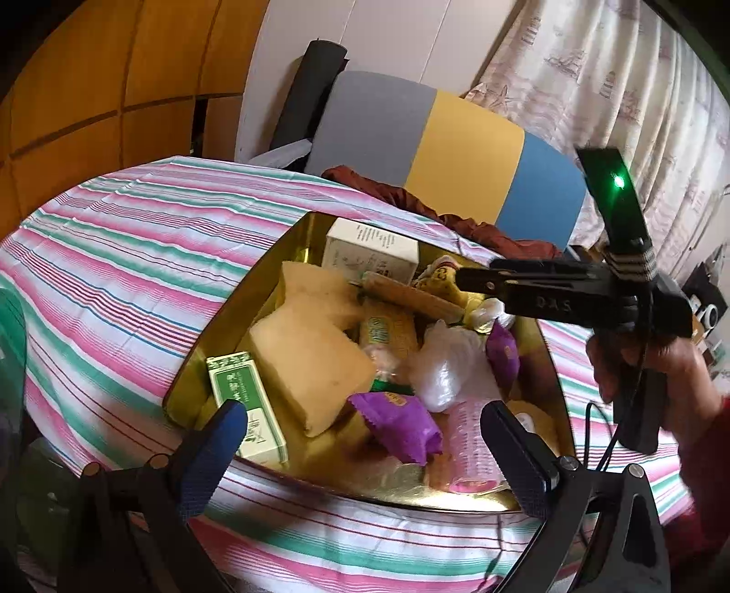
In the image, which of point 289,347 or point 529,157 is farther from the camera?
point 529,157

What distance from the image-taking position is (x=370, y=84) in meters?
0.762

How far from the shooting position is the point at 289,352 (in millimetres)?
162

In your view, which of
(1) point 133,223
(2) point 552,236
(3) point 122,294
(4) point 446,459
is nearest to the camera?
(4) point 446,459

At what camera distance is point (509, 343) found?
24.1cm

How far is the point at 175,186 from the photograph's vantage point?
0.397 m

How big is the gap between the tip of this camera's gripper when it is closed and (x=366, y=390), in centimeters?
4.1

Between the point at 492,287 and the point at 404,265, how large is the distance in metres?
0.117

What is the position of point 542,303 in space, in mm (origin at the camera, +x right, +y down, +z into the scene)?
(96, -8, 128)

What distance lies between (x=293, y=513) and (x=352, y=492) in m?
0.040

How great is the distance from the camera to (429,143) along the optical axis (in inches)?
32.95

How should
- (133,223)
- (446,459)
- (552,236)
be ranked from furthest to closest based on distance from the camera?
(552,236), (133,223), (446,459)

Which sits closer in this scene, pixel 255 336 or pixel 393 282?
pixel 255 336

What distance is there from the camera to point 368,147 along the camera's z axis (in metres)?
0.870

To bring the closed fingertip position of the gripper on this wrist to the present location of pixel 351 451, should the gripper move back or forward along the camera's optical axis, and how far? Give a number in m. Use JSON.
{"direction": "forward", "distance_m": 0.043}

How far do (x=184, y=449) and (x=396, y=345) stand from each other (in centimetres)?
17.7

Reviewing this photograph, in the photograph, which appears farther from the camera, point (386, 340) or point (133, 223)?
point (133, 223)

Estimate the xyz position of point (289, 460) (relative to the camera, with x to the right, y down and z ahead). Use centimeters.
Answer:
(-4.7, 9.0, 15.9)

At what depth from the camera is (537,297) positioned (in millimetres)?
130

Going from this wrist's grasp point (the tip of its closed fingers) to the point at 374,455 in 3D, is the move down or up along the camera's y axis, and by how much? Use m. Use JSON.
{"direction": "down", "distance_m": 0.058}

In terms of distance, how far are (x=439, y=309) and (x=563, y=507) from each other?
8.64 inches

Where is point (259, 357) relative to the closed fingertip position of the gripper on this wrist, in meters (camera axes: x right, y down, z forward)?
(-0.062, -0.011, 0.031)

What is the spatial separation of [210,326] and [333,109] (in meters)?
1.015

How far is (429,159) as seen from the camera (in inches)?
34.06

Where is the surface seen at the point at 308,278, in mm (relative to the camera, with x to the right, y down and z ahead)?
(-47, -35, 238)

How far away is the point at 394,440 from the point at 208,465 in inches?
3.87

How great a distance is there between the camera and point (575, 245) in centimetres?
106.6
